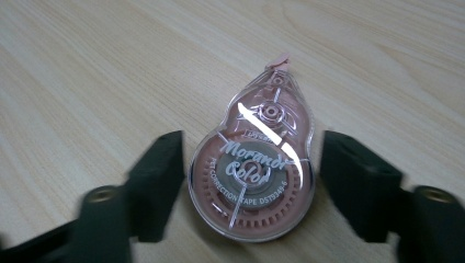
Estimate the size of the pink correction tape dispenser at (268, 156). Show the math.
Physical size ≈ 6.3 cm
Edge pixels: (215, 229), (306, 105)
Size in pixels = sqrt((306 - 215)^2 + (229 - 105)^2) = 154 px
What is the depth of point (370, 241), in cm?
6.9
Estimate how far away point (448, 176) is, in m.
0.109
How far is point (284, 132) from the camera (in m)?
0.095
